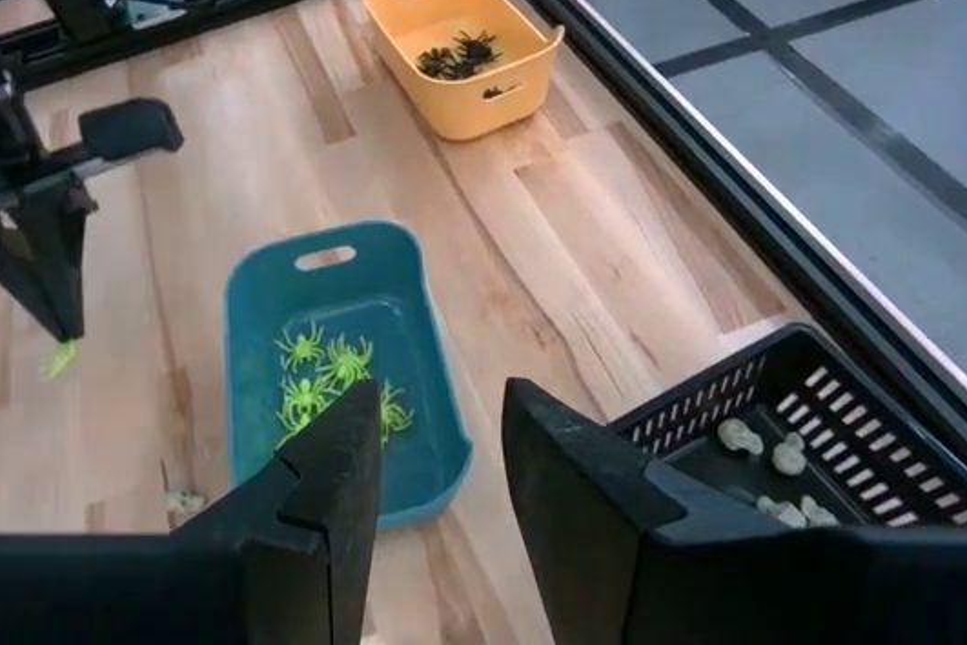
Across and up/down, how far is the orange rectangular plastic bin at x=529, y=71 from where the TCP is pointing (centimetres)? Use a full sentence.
7.4 centimetres to the right and 6.7 centimetres up should do it.
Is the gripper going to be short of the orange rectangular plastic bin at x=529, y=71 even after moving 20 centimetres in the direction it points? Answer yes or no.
yes
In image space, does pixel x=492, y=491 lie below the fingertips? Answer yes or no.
Yes.
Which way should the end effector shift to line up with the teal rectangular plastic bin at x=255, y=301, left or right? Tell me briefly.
Easy: left.
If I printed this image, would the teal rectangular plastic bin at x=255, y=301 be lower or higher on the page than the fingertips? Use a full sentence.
In the image, the teal rectangular plastic bin at x=255, y=301 appears higher than the fingertips.
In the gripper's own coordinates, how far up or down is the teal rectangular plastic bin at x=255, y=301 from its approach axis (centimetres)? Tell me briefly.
It's 5.3 centimetres down.
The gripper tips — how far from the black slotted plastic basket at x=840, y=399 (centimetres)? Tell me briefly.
Around 23.2 centimetres to the black slotted plastic basket at x=840, y=399.
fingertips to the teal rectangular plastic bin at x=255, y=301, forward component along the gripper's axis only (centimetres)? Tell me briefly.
Something like 21.0 centimetres.
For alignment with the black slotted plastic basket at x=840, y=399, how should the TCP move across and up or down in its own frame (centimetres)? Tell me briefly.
You'd move 18.0 centimetres to the right and 6.9 centimetres down.
